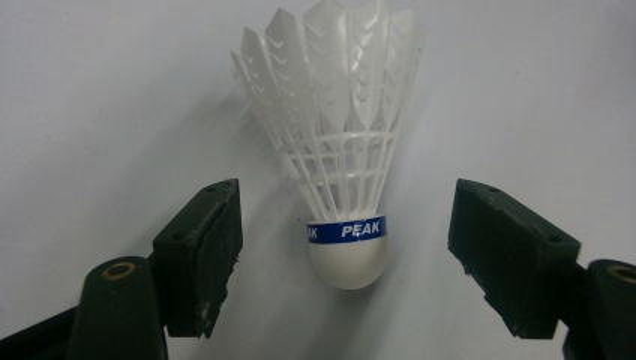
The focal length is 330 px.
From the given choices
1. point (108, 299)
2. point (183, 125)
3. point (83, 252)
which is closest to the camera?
point (108, 299)

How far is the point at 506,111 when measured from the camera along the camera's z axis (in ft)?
0.526

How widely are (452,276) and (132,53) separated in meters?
0.165

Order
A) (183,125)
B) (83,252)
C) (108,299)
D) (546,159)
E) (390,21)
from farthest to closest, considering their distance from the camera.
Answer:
(546,159), (183,125), (83,252), (390,21), (108,299)

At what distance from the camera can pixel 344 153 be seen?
0.276ft

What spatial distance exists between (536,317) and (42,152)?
0.163 m

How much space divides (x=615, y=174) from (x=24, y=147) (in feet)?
0.845

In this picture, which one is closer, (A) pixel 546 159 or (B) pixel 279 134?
(B) pixel 279 134

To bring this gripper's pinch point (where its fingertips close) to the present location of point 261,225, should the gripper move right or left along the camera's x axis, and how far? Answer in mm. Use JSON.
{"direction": "left", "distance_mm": 31}

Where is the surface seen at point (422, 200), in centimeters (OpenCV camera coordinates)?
(4.4, 0.8, 13.8)

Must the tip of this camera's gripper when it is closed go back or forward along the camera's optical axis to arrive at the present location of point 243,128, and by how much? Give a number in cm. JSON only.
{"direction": "forward", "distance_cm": 2.4}

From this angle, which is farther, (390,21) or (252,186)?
(252,186)

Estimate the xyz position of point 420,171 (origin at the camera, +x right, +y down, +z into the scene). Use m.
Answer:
(0.045, -0.004, 0.142)

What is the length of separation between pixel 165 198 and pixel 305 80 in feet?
0.251

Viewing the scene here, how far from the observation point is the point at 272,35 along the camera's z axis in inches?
3.02

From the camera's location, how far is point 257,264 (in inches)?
4.70

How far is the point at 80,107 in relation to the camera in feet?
0.427

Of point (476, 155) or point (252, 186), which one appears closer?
point (252, 186)

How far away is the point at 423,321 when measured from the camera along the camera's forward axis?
12.1 centimetres

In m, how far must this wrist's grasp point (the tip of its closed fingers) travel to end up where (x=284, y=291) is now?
0.040

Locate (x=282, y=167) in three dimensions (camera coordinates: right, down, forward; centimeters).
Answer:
(-1.5, -0.5, 13.4)

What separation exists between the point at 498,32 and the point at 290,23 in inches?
6.12

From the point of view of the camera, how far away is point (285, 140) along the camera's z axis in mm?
87

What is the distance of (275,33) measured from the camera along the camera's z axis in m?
0.076

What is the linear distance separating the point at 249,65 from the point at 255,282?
0.246 feet

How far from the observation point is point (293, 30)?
7.5 cm

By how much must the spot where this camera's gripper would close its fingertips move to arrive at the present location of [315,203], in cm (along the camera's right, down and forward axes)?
(-1.0, -0.1, -2.5)
